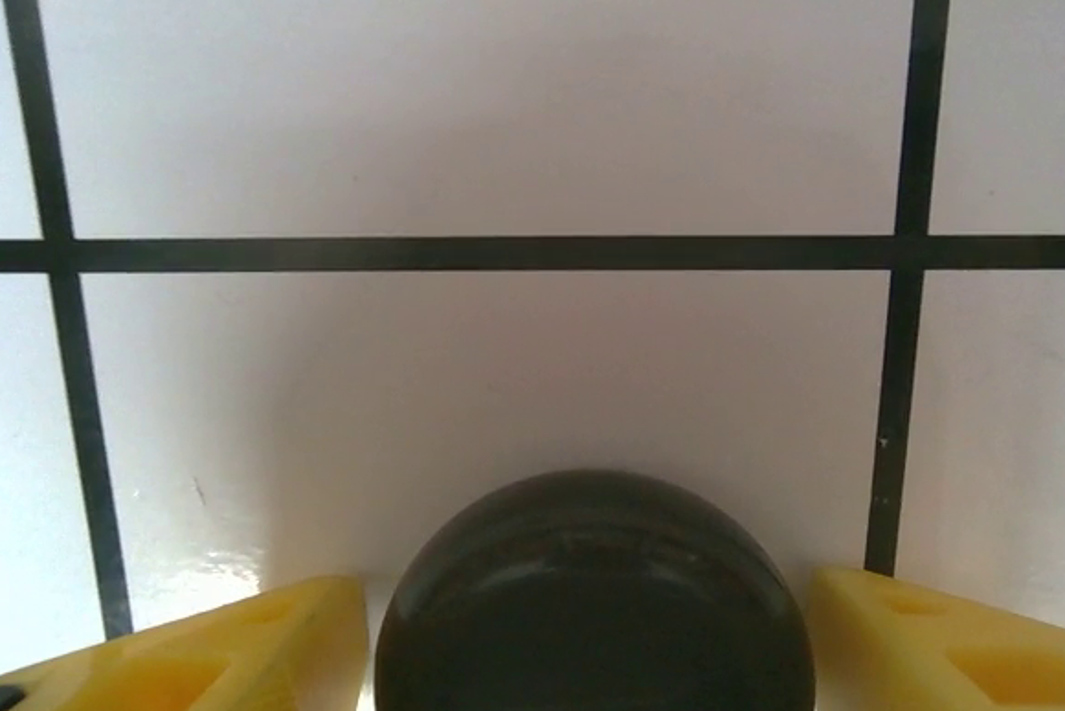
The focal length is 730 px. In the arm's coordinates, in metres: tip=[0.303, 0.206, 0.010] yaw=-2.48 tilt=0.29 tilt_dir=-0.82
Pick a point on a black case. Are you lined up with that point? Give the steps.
Black case: at (595, 665)
Spot straight below the gripper: (582, 609)
Offset right in the image ~ 0.002 m
Offset up in the image ~ 0.002 m
Image right, in the arm's axes = (cos(yaw), sin(yaw)) = (cos(-2.48), sin(-2.48)) = (-0.789, -0.614)
Image up, in the arm's axes = (-sin(yaw), cos(yaw)) = (0.614, -0.789)
Move = offset right * image right + offset up * image up = 0.002 * (-0.789, -0.614) + 0.002 * (0.614, -0.789) = (0.000, -0.003) m
Goal = tip + move = (0.303, 0.206) + (0.000, -0.003) = (0.303, 0.203) m
Length of the move = sqrt(0.000**2 + (-0.003)**2) = 0.003 m
Lined up (within 0.02 m)? 0.003 < 0.02, so yes
